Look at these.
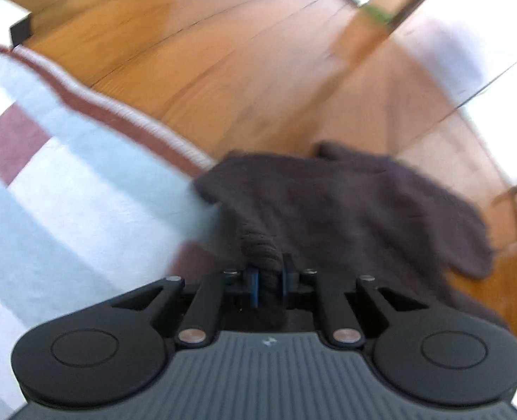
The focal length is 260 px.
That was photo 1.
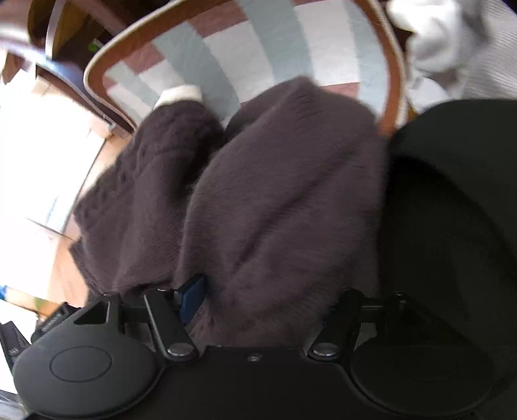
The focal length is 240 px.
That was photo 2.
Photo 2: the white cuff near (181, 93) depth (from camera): 35 cm.
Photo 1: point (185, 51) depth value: 28 cm.
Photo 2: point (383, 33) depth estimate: 23 cm.
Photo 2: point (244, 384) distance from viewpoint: 4 cm.
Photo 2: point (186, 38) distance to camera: 28 cm.
